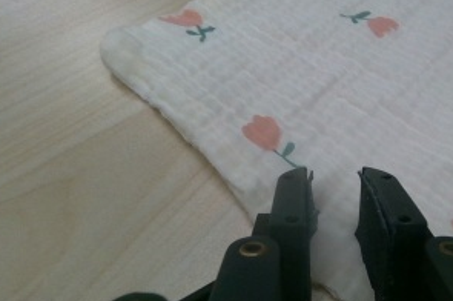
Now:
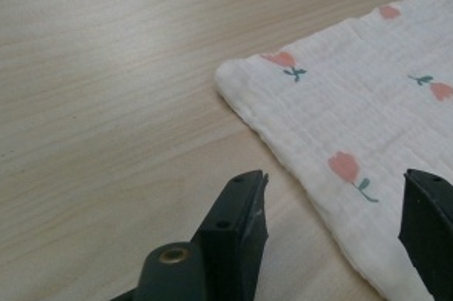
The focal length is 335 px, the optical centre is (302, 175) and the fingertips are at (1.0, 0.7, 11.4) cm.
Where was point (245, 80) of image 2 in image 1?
[137, 49]
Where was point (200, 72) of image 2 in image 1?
[88, 50]
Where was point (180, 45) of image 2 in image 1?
[61, 22]
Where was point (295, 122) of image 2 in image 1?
[202, 89]
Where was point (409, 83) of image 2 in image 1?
[341, 23]
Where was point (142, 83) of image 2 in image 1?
[13, 74]
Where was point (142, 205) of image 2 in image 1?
[17, 218]
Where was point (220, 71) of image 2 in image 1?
[104, 43]
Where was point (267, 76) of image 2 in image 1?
[166, 40]
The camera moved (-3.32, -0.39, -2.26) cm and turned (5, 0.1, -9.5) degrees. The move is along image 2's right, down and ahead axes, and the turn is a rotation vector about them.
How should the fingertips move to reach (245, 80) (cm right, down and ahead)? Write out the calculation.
Match in image 1: (137, 49)
Lens distortion: small
Without the rotation = (137, 49) rotated by (-5, -0.1, 9.5) degrees = (161, 57)
Parallax in x = 161 - 245 = -84 px
Pixels from centre = 161 - 302 = -141 px
Depth = (focal length × move right - pixels from centre × move ahead) / parallax = (335 × (-3.32) - (-141) × (-2.26)) / (-84) = (-1112.2 - 318.66) / (-84) = -1430.86 / (-84) = 17.0 cm
Right of the camera = (x - centre x) × depth / focal length = (245 - 302) × 17.0 / 335 = -2.9 cm
Down from the camera = (y - centre y) × depth / focal length = (80 - 175) × 17.0 / 335 = -4.8 cm
Offset = (right, down, depth) - fingertips = (-2.9, -4.8, 17.0) - (1.0, 0.7, 11.4) = (-3.9, -5.5, 5.6) cm
Between the fingers? no
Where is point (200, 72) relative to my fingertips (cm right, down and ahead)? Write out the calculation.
Match in image 1: (88, 50)
Lens distortion: small
Without the rotation = (88, 50) rotated by (-5, -0.1, 9.5) degrees = (115, 50)
Parallax in x = 115 - 200 = -85 px
Pixels from centre = 115 - 302 = -187 px
Depth = (focal length × move right - pixels from centre × move ahead) / parallax = (335 × (-3.32) - (-187) × (-2.26)) / (-85) = (-1112.2 - 422.62) / (-85) = -1534.82 / (-85) = 18.1 cm
Right of the camera = (x - centre x) × depth / focal length = (200 - 302) × 18.1 / 335 = -5.5 cm
Down from the camera = (y - centre y) × depth / focal length = (72 - 175) × 18.1 / 335 = -5.6 cm
Offset = (right, down, depth) - fingertips = (-5.5, -5.6, 18.1) - (1.0, 0.7, 11.4) = (-6.5, -6.3, 6.7) cm
Between the fingers? no
